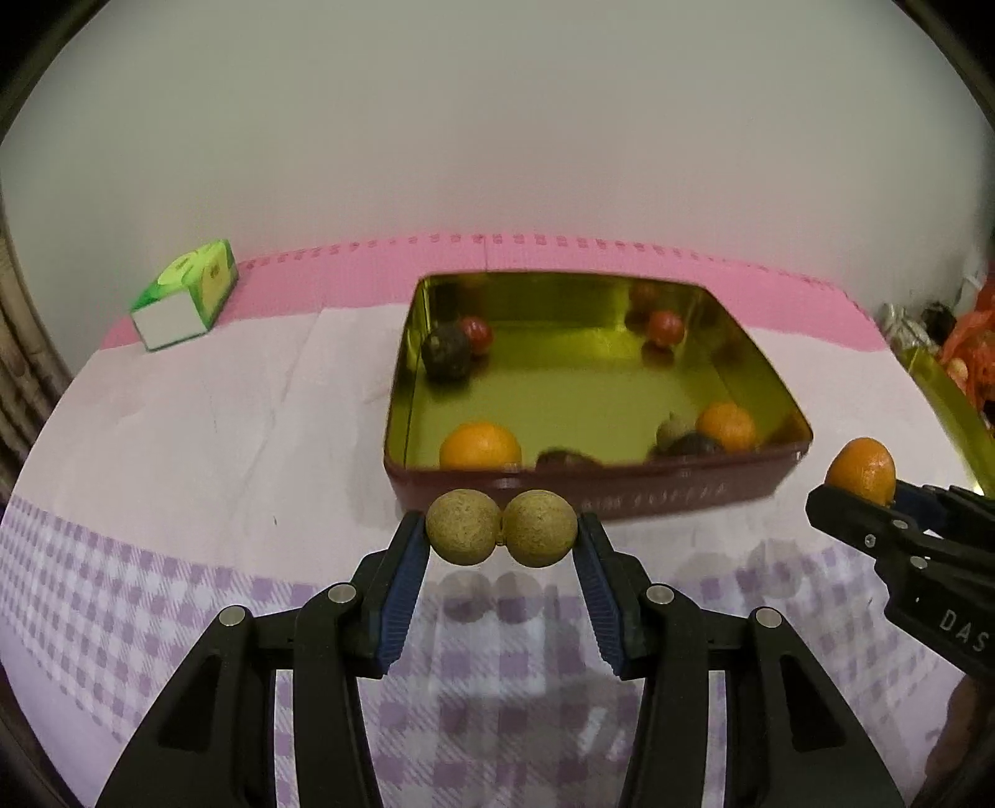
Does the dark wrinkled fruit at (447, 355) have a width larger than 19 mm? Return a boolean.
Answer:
True
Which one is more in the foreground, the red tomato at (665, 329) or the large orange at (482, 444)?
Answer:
The large orange, by the look of it.
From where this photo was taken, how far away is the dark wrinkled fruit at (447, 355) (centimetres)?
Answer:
It's about 24.5 cm away.
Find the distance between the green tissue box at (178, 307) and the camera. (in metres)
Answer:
That's 0.278 m.
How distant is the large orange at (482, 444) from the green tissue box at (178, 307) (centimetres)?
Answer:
I get 36.0 cm.
